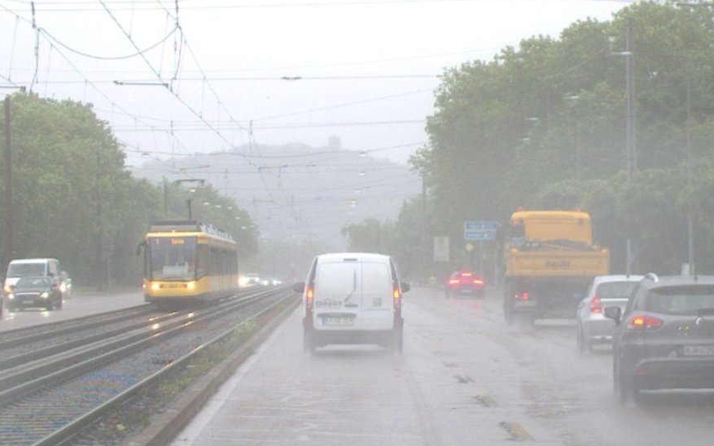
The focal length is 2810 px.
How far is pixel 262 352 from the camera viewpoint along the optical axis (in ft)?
176

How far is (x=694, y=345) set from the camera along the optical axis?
99.4ft

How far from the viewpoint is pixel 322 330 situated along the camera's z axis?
47891 millimetres

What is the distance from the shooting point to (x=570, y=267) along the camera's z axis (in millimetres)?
70221

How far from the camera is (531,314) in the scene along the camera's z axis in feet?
233

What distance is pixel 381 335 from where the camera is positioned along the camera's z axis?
157 ft

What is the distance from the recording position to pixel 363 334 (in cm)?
4784

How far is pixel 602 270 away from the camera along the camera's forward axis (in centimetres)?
7019

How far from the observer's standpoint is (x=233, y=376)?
150 ft
